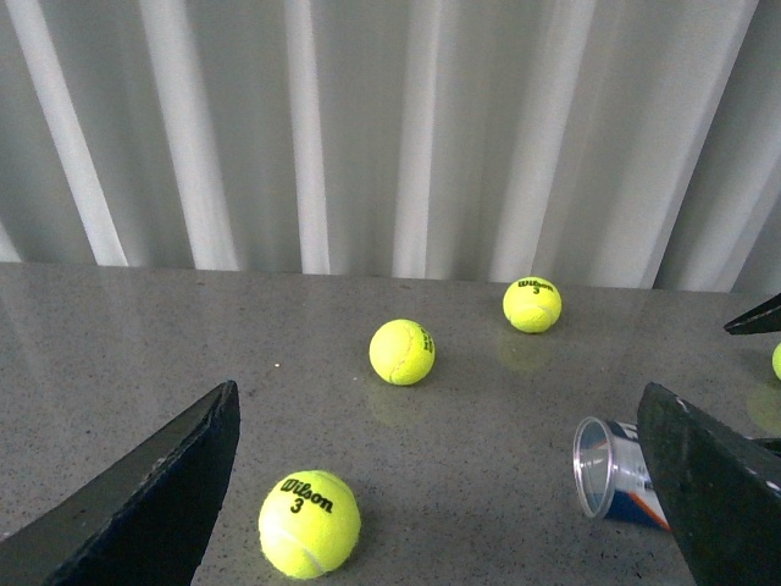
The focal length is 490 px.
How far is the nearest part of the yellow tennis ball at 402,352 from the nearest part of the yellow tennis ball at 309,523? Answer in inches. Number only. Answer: 6.1
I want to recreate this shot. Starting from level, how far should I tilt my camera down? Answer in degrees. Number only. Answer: 30
